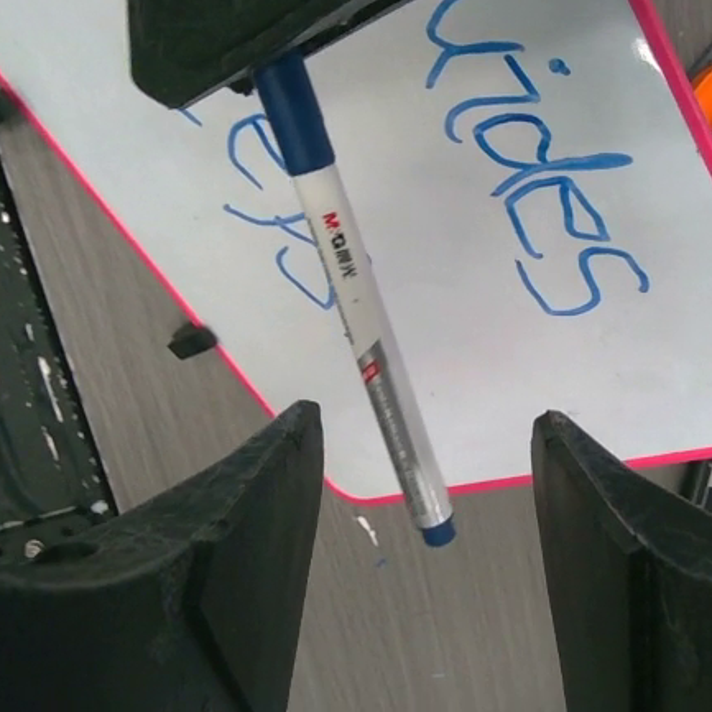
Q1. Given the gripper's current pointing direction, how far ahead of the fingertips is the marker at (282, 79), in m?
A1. about 0.048 meters

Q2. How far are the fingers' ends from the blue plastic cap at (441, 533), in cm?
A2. about 4.6 centimeters

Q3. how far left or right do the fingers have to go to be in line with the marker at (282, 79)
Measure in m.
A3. left: 0.028 meters

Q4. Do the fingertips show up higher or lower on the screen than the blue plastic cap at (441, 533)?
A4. higher

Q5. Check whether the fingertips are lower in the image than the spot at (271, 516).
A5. no

